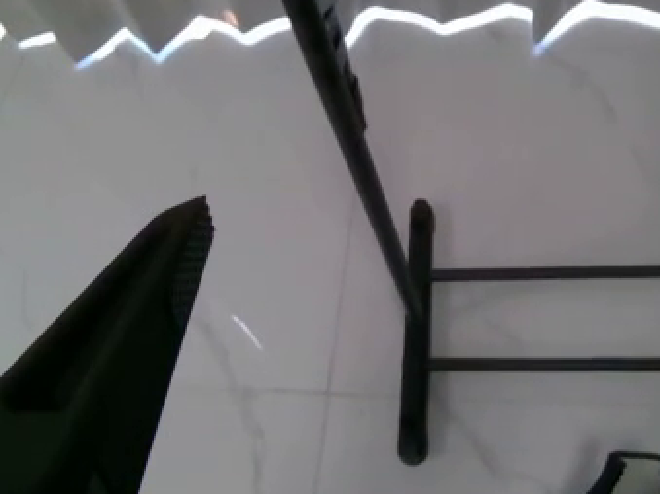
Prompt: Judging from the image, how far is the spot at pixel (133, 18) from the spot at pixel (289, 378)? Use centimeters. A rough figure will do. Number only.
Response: 77

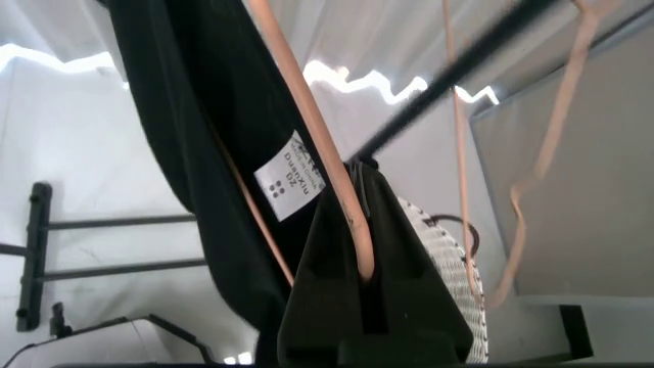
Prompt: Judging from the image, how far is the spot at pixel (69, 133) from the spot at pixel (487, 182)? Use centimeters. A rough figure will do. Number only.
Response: 158

